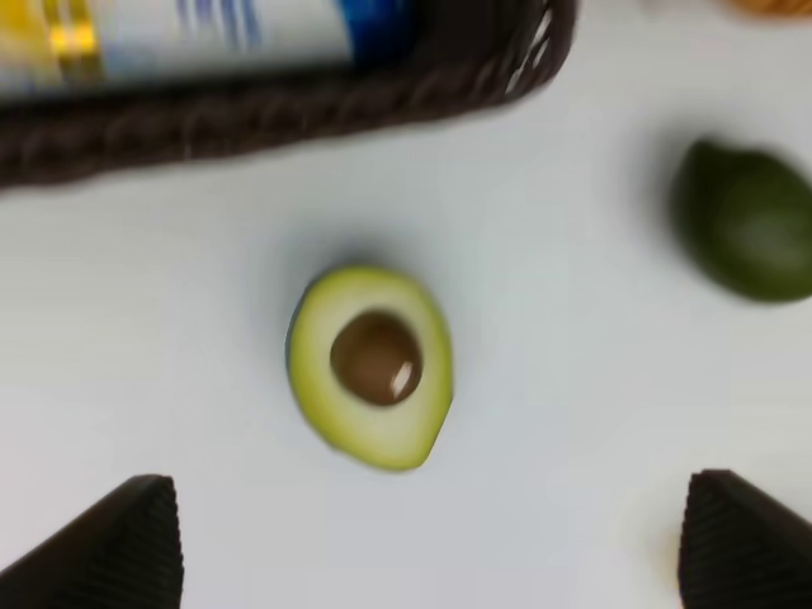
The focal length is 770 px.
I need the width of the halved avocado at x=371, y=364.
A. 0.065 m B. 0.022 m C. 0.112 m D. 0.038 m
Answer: A
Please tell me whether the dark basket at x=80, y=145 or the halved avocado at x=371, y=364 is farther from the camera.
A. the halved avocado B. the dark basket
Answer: A
